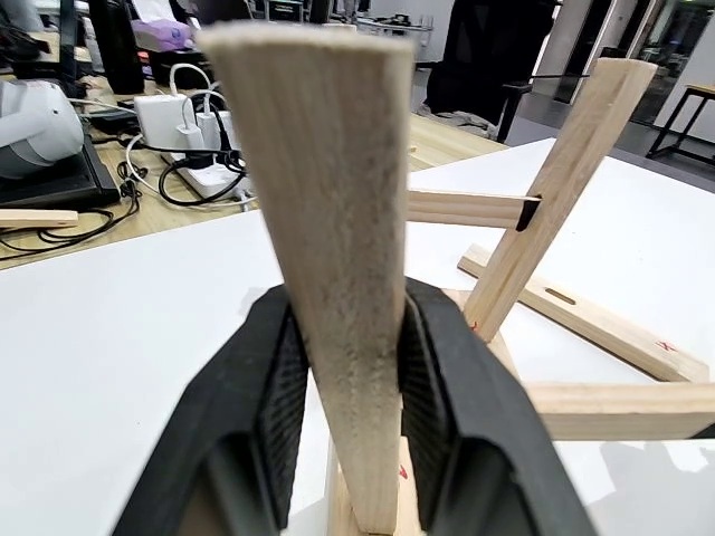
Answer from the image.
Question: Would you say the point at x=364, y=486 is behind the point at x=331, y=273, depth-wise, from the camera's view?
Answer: yes

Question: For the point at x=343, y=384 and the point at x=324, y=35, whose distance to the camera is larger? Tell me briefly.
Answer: Farther: the point at x=343, y=384

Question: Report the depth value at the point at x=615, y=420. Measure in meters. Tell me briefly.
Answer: 0.136 metres.

